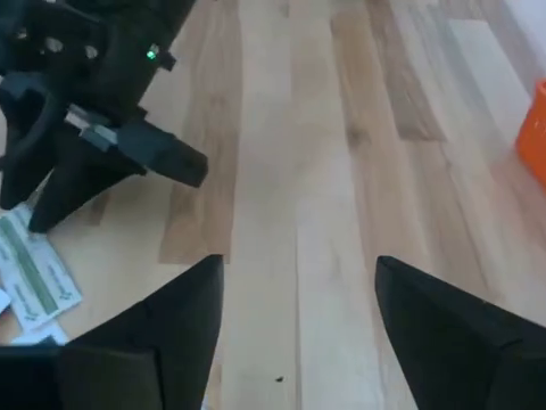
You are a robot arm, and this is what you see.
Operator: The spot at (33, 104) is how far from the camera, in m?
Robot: The depth is 0.233 metres.
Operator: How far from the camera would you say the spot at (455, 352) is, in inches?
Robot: Approximately 2.7 inches.
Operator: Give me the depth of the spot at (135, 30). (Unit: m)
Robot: 0.200 metres.
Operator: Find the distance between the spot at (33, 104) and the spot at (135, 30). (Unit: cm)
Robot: It comes to 9.0 centimetres.
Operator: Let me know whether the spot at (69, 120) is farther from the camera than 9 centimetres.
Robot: yep
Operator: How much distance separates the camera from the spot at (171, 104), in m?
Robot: Roughly 0.314 metres.
